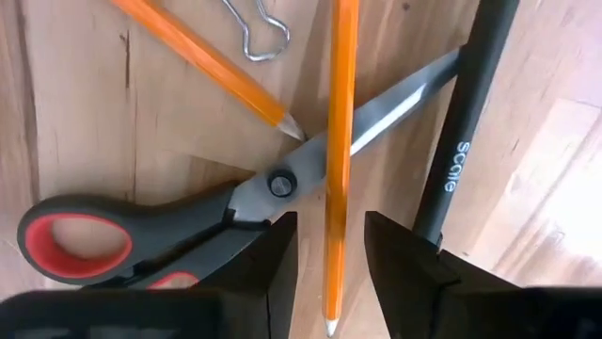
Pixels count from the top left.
Query: Is the gripper's horizontal pixel coordinate larger or smaller than the red-handled scissors's, when x is measured from the right edge of the camera image?
Result: Smaller
Query: If the red-handled scissors were removed, would the number of items to the right of the gripper, from the camera's view, go down?
Result: No
